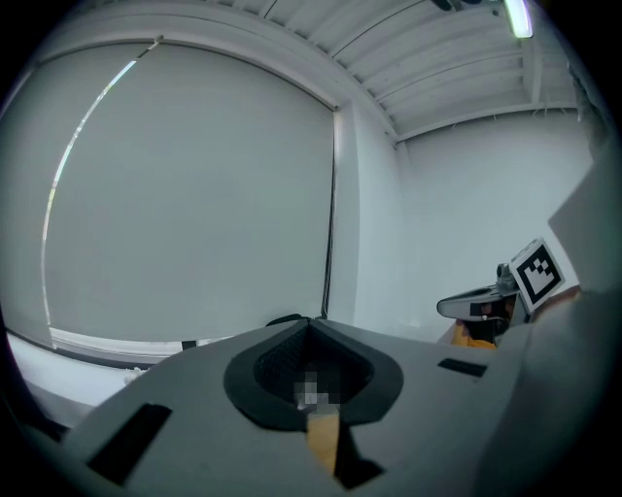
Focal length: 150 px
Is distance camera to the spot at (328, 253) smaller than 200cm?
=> Yes.
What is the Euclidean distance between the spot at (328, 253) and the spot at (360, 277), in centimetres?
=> About 28.7cm.
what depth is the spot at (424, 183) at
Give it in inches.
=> The camera is 53.0in from the spot at (424, 183).
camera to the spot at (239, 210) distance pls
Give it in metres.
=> It's 0.677m away.
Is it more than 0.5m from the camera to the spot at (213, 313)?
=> Yes.
